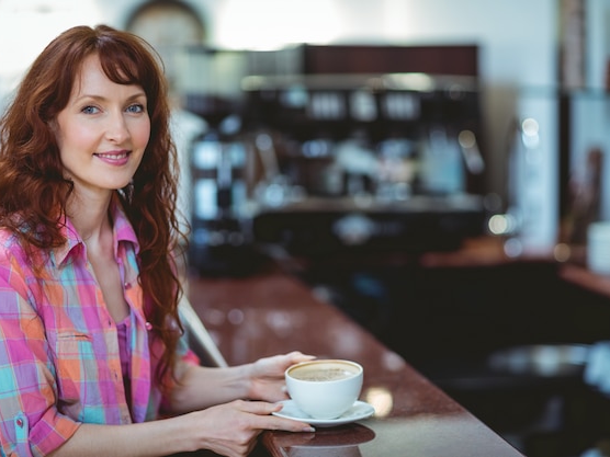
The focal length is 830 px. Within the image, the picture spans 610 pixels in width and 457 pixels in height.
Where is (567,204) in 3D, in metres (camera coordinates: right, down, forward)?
(1.80, -0.17, 5.73)

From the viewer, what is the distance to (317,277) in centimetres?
492

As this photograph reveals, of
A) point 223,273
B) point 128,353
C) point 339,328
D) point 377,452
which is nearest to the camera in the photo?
point 377,452

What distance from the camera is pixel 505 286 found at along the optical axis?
4722 mm

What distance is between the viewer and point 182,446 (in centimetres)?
150

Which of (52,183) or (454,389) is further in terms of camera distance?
(454,389)

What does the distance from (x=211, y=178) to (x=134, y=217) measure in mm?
1731

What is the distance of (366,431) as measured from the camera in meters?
1.48

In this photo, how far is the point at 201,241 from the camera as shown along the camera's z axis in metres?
3.54

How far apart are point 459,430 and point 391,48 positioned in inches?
219

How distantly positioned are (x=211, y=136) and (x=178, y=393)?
6.11 ft

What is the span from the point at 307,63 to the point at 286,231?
70.8 inches

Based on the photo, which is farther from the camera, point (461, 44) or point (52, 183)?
point (461, 44)

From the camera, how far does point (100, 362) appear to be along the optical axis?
158 centimetres

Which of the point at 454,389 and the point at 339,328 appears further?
the point at 454,389

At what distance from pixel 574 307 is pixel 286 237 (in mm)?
1811

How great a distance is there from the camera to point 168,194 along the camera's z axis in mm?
1856

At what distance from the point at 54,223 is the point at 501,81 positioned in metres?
6.46

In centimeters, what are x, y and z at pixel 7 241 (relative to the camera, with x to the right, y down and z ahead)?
(-54, 2, 149)

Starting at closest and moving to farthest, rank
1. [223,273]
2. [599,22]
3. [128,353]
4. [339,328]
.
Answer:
[128,353] < [339,328] < [223,273] < [599,22]

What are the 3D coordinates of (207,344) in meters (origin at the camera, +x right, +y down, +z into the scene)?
(-0.24, 0.29, 2.09)

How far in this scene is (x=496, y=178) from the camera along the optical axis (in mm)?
7418

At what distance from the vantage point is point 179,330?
185 centimetres
